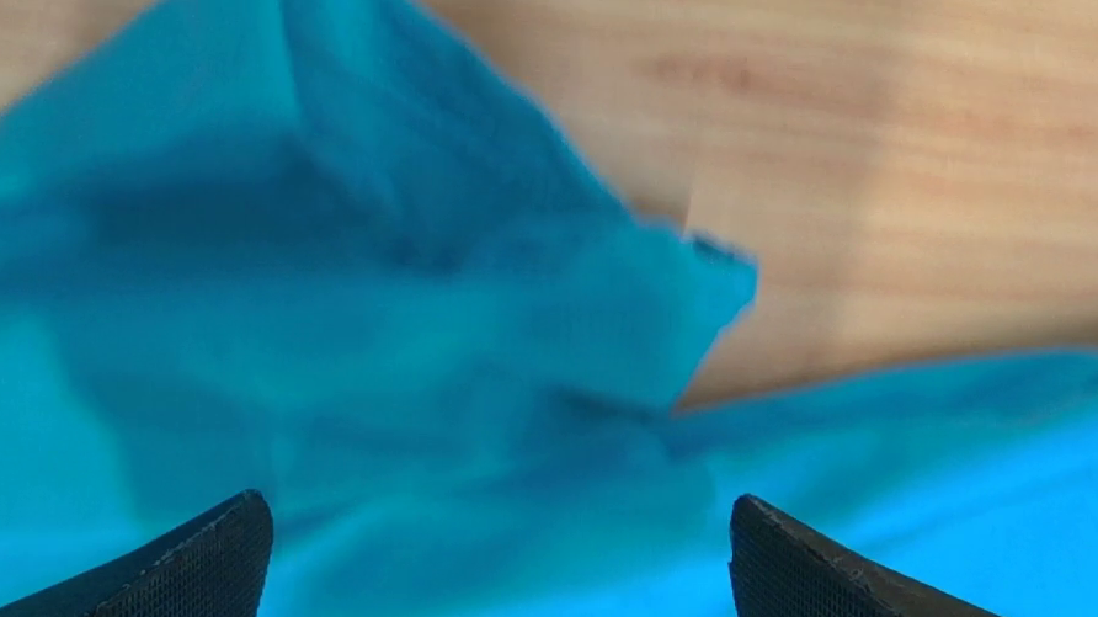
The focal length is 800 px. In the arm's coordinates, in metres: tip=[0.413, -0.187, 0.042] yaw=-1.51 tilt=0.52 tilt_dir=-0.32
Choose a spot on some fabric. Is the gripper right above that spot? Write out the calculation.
Fabric: pixel (275, 274)
Going straight down, the gripper lands at: (471, 445)
Offset right in the picture: about -0.038 m
Offset up in the picture: about 0.039 m
Picture right, in the arm's axes = (cos(yaw), sin(yaw)) = (cos(-1.51), sin(-1.51)) = (0.061, -0.998)
Picture up, in the arm's axes = (-sin(yaw), cos(yaw)) = (0.998, 0.061)
Move = offset right * picture right + offset up * picture up = -0.038 * (0.061, -0.998) + 0.039 * (0.998, 0.061) = (0.037, 0.040) m
Target = tip + move = (0.413, -0.187) + (0.037, 0.040) = (0.450, -0.147) m
Length of the move = sqrt(0.037^2 + 0.040^2) = 0.054 m
Lined up (within 0.02 m)? 0.054 >= 0.02, so no
